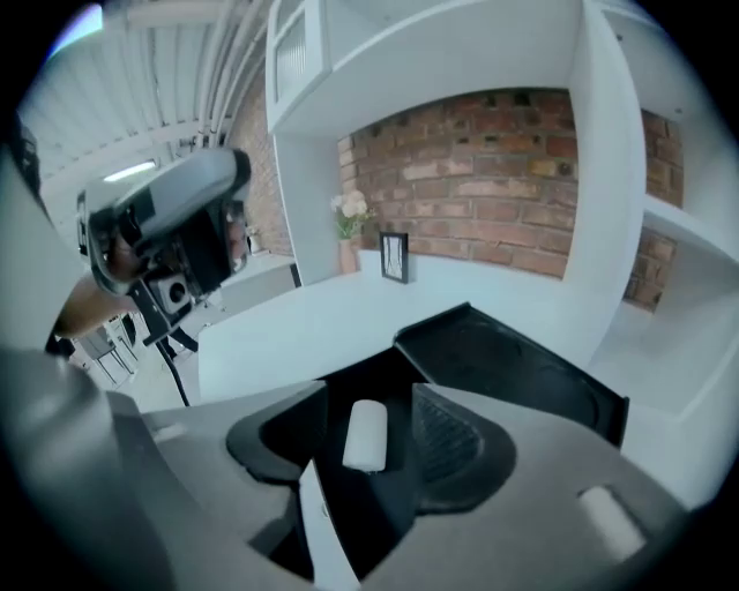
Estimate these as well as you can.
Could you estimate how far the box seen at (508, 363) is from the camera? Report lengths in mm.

~155 millimeters

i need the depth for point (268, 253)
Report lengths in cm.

~166.5 centimeters

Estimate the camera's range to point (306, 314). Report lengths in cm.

~43.9 centimeters

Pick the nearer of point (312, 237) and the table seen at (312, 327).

the table seen at (312, 327)

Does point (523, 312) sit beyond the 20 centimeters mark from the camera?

yep

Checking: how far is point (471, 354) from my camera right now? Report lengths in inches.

~6.9 inches

